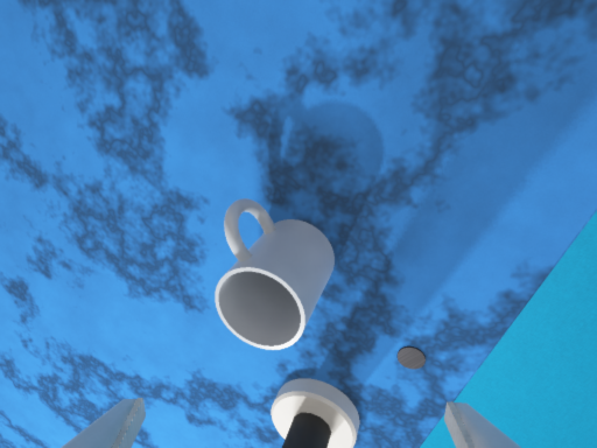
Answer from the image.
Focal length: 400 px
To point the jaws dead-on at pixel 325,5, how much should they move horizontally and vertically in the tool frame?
18 millimeters to the right, then 133 millimeters up

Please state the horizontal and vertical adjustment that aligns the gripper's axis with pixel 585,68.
165 millimeters to the right, then 93 millimeters up

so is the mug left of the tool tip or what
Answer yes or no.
yes

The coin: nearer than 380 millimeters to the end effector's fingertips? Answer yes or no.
yes

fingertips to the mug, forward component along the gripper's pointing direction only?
206 millimeters

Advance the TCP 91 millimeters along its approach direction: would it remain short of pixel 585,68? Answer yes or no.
yes

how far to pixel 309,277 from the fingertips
171 millimeters

